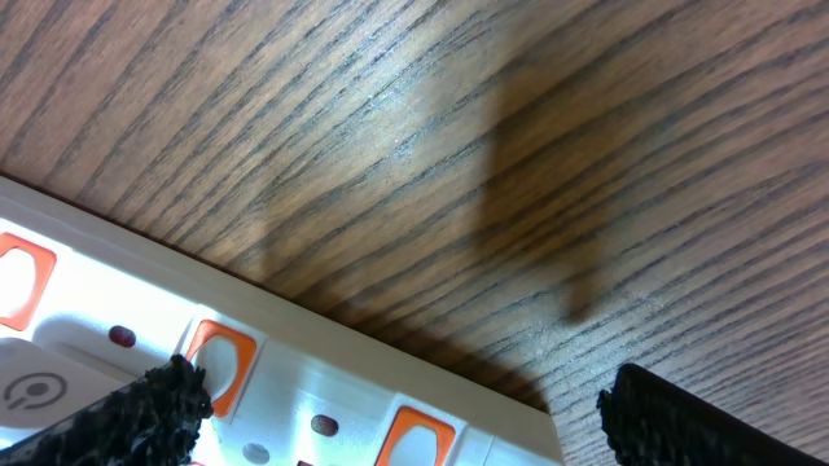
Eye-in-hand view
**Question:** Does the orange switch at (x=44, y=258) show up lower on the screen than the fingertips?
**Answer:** No.

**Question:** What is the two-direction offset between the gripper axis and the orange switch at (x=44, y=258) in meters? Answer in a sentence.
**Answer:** Adjust 0.089 metres to the left and 0.023 metres up.

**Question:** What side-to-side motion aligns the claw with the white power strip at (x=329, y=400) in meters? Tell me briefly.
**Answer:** From here, 0.020 metres to the left.

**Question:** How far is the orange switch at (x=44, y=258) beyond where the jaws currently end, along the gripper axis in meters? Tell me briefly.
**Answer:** Around 0.017 metres forward.

